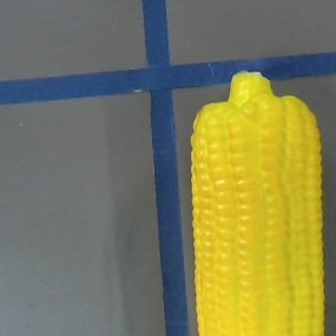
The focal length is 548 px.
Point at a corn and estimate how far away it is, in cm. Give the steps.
Location: (256, 271)
Endpoints: (195, 279), (323, 277)
Size in the image = √((323 - 195)² + (279 - 277)²) = 128 px
Real size ≈ 4.7 cm
Distance from the camera = focal length · real size / size in the image = 548 · 4.7 / 128 = 20.1 cm
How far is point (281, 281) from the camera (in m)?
0.189
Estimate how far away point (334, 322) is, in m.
0.235
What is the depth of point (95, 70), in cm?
23.3
